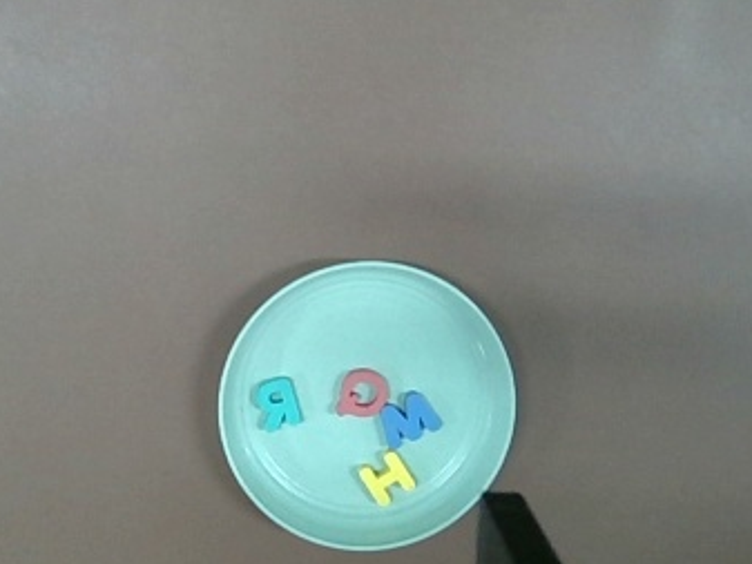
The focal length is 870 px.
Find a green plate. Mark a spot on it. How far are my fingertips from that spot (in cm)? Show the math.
Where the fingertips would meet: pixel (224, 534), depth ≈ 16.4 cm
Green plate: pixel (313, 453), depth ≈ 60.6 cm
Forward = object depth - fingertip depth = 60.6 - 16.4 = 44.2 cm
Right of the fingertips ≈ 3.4 cm
Down from the fingertips ≈ 11.0 cm
Total distance = sqrt(forward^2 + right^2 + down^2) = sqrt(44.2^2 + 3.4^2 + 11.0^2) = 45.7 cm
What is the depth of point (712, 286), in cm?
61.3
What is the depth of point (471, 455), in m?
0.601
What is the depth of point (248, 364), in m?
0.593
